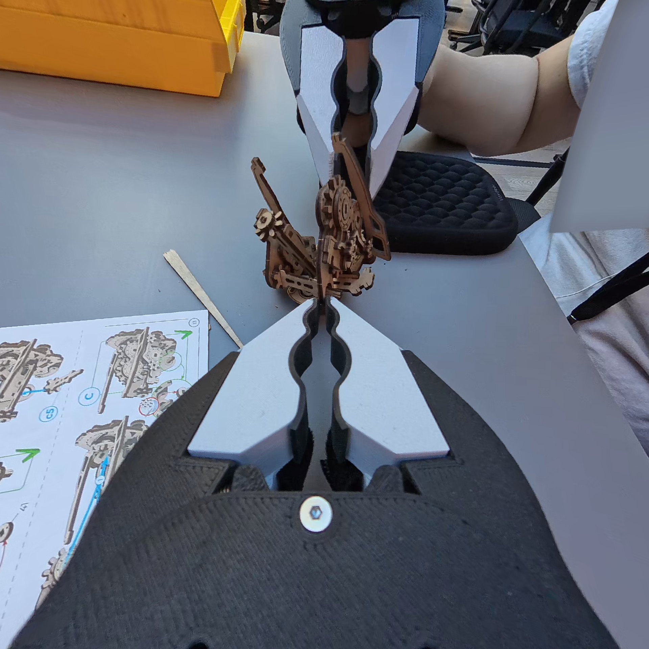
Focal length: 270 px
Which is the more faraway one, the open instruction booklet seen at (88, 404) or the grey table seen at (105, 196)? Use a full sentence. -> Of the open instruction booklet seen at (88, 404) and the grey table seen at (105, 196), the more distant from the viewpoint is the grey table.
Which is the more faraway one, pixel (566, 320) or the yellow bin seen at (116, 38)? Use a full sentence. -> Of pixel (566, 320) and the yellow bin seen at (116, 38), the more distant from the viewpoint is the yellow bin seen at (116, 38).
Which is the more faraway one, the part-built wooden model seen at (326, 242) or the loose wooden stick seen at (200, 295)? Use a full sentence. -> Of the part-built wooden model seen at (326, 242) and the loose wooden stick seen at (200, 295), the more distant from the viewpoint is the loose wooden stick.
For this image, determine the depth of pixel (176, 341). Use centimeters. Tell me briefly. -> Measured from the camera, pixel (176, 341) is 16.9 centimeters away.
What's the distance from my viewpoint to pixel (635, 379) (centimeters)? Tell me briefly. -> The camera sees pixel (635, 379) at a depth of 24.3 centimeters.
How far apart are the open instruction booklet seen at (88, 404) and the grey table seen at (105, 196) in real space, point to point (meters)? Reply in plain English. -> Straight-line distance, the open instruction booklet seen at (88, 404) to the grey table seen at (105, 196): 0.171 meters.
